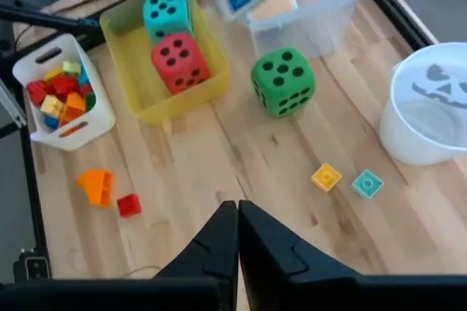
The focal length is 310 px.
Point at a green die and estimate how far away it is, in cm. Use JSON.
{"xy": [284, 83], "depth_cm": 45.4}
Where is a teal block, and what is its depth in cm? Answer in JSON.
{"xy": [366, 185], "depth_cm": 44.5}
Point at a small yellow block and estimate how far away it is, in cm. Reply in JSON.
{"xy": [325, 177], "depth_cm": 45.8}
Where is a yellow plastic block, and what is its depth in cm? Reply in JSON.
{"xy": [71, 66], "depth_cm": 59.6}
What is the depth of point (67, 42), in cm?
60.6
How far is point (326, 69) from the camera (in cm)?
53.3
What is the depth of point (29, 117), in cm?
64.0
